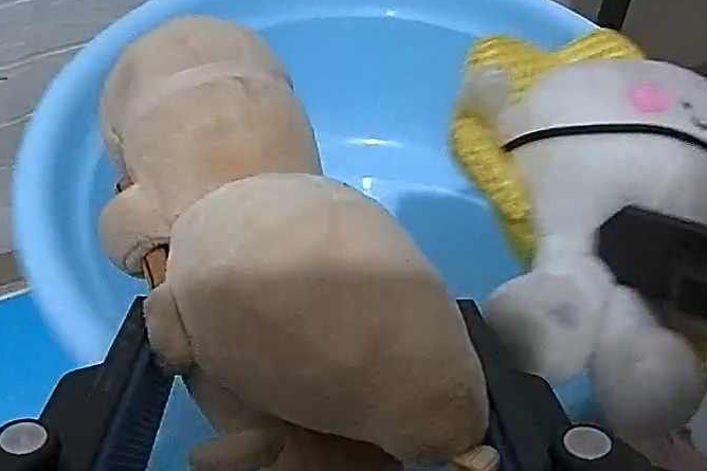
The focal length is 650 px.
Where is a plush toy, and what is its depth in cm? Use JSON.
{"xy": [309, 327], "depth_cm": 8.5}
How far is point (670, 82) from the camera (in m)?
0.141
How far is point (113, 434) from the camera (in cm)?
7.8
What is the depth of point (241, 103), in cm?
11.9
